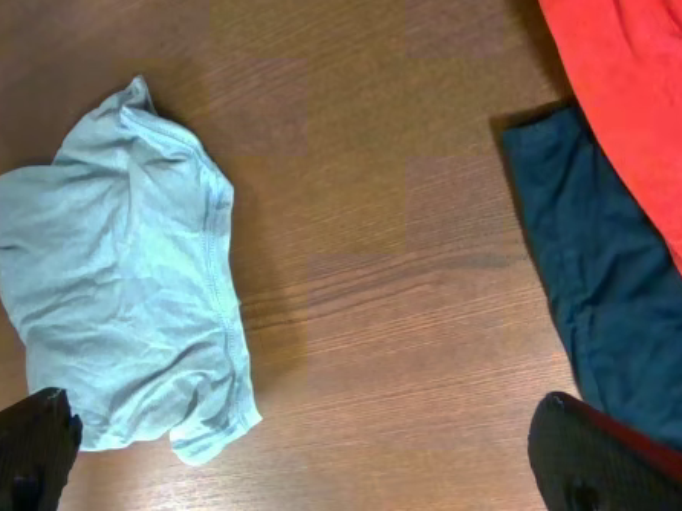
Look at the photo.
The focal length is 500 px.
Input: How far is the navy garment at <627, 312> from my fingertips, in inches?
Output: 11.3
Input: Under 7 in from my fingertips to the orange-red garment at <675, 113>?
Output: no
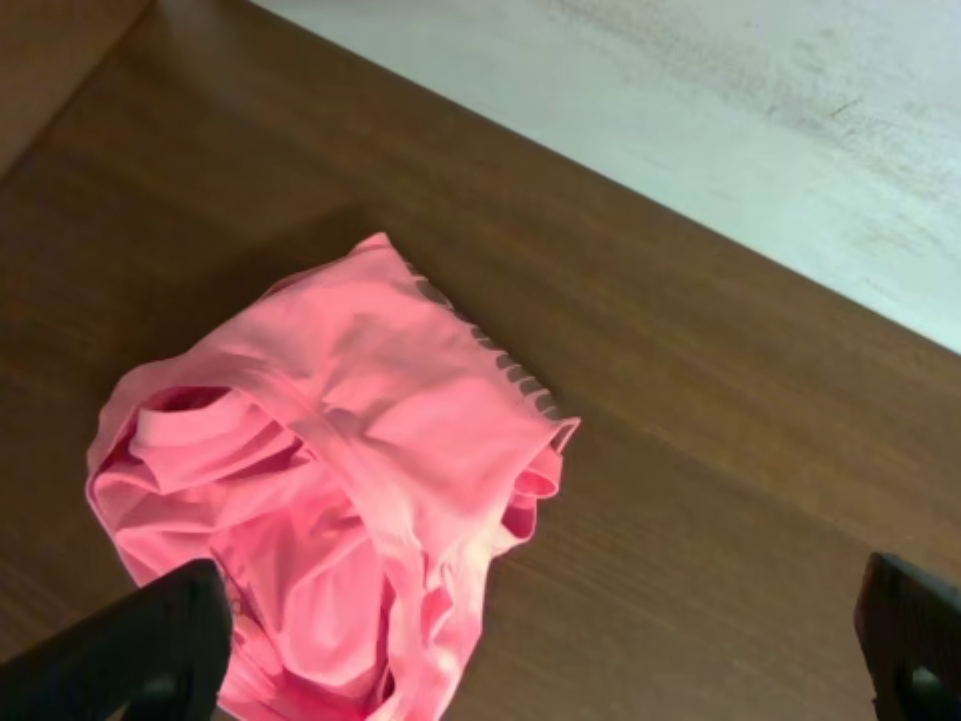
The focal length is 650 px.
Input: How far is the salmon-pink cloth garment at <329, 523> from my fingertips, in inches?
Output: 10.1
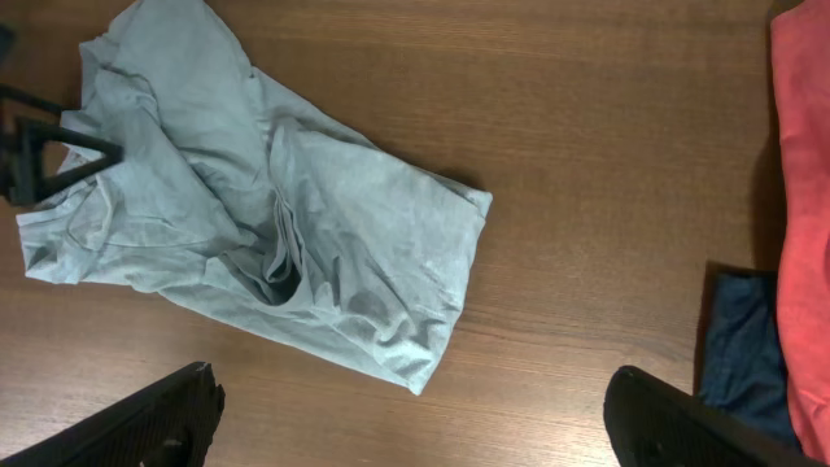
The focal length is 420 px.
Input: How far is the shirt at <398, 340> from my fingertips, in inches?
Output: 11.0
